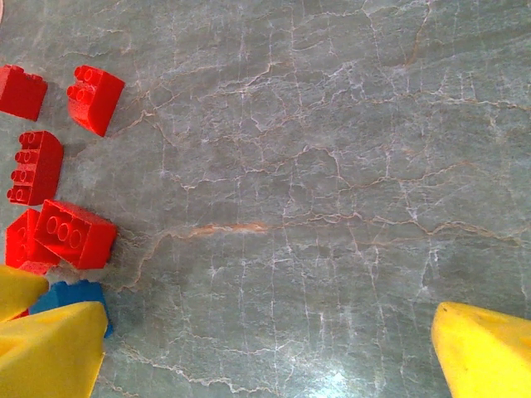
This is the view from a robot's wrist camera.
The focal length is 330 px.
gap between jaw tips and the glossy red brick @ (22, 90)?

roughly 33.4 cm

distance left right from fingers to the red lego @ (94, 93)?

left by 13.1 cm

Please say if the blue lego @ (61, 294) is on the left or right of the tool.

left

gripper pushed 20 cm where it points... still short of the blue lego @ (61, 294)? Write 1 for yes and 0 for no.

0

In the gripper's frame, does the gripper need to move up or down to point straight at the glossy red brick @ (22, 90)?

up

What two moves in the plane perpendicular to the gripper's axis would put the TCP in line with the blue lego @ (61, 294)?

left by 13.5 cm / down by 7.6 cm

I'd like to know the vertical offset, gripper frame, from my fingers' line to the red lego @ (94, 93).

up by 3.6 cm

